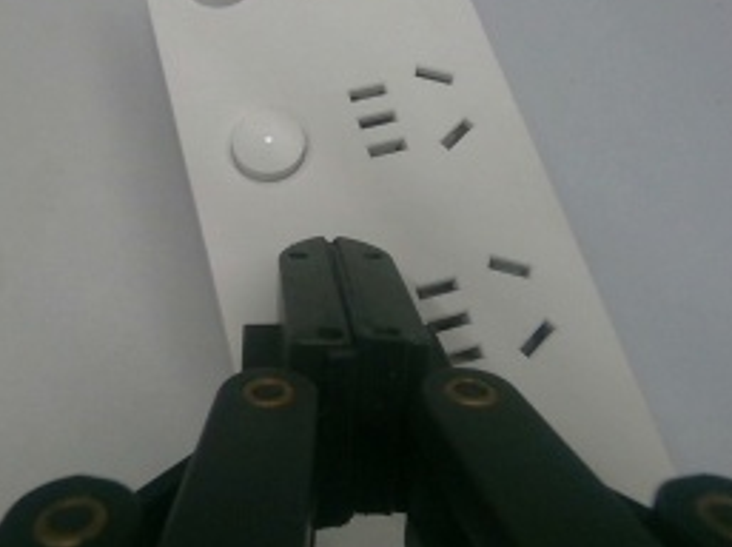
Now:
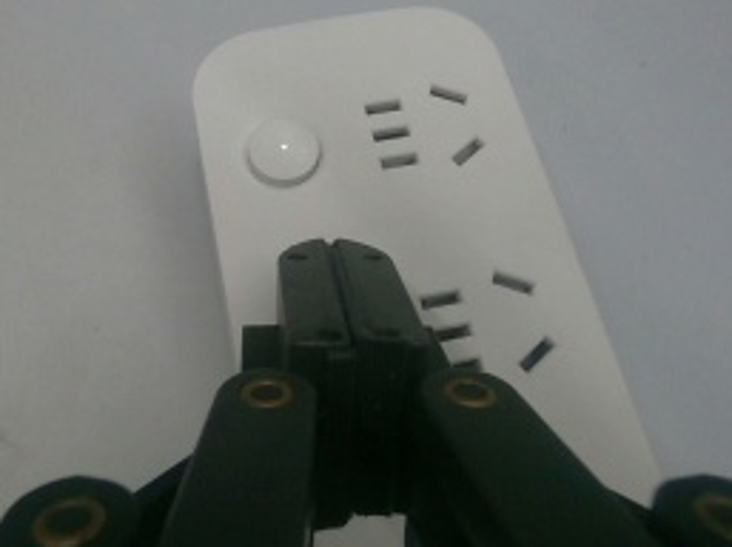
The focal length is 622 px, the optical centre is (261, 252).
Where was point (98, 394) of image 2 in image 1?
[65, 228]
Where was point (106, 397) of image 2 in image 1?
[73, 230]
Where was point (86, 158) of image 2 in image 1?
[43, 23]
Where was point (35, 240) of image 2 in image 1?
out of view
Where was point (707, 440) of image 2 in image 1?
[630, 235]
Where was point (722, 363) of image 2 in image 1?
[643, 169]
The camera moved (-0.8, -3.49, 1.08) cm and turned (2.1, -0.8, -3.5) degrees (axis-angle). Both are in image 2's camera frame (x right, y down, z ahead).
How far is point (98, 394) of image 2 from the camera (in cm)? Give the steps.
Match in image 1: (65, 228)
Lens distortion: small
Without the rotation = (65, 228) rotated by (-2.1, 0.8, 3.5) degrees = (76, 239)
Parallax in y = 239 - 394 = -155 px
Pixels from centre = 239 - 252 = -13 px
Depth = (focal length * move down - pixels from centre * move ahead) / parallax = (622 * (-3.49) - (-13) * 1.08) / (-155) = (-2170.78 - (-14.04)) / (-155) = -2156.74 / (-155) = 13.9 cm
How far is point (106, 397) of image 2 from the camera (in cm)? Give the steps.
Match in image 1: (73, 230)
Lens distortion: small
Without the rotation = (73, 230) rotated by (-2.1, 0.8, 3.5) degrees = (84, 242)
Parallax in y = 242 - 397 = -155 px
Pixels from centre = 242 - 252 = -10 px
Depth = (focal length * move down - pixels from centre * move ahead) / parallax = (622 * (-3.49) - (-10) * 1.08) / (-155) = (-2170.78 - (-10.8)) / (-155) = -2159.98 / (-155) = 13.9 cm
